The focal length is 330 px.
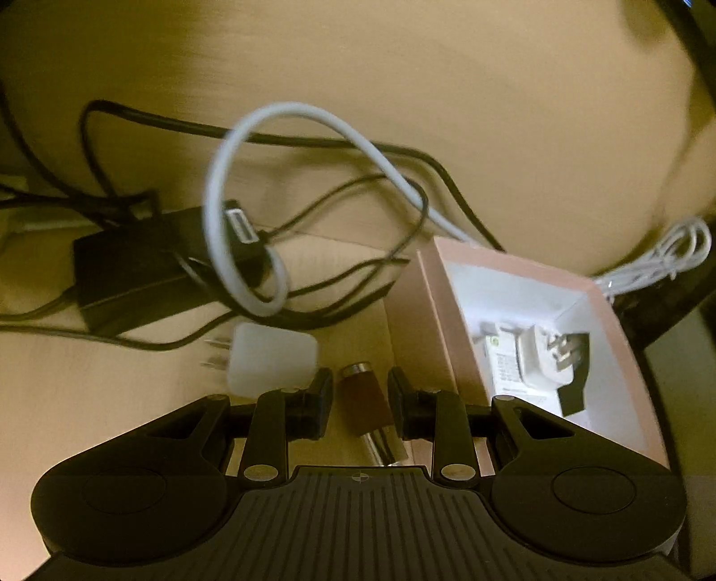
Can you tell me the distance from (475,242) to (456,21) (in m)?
0.152

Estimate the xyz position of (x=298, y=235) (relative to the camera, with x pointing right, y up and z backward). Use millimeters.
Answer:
(-42, 43, -237)

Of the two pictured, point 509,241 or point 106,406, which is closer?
point 106,406

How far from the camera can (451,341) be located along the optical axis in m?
0.169

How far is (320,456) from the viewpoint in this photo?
0.158 metres

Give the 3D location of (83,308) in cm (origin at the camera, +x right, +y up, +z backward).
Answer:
(-13.8, -0.6, -12.9)

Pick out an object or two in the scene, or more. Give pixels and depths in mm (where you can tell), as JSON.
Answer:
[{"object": "white plug adapter", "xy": [552, 357], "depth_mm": 204}, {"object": "black power brick", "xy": [134, 277], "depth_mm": 146}, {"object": "open pink box", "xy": [418, 322], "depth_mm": 196}, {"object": "white charger cube", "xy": [270, 357], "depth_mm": 162}, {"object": "grey USB cable", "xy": [213, 190]}]

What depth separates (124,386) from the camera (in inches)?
5.39

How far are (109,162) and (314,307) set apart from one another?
17.2cm

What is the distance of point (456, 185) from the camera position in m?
0.218

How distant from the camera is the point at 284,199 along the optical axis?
215mm

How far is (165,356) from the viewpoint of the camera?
15.6 centimetres

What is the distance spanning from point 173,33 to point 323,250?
17.8cm

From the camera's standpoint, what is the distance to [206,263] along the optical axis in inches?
6.37

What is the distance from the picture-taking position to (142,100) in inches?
5.56

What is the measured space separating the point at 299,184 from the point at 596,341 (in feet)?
0.945

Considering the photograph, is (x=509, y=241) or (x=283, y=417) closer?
(x=283, y=417)

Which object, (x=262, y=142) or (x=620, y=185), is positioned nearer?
(x=262, y=142)
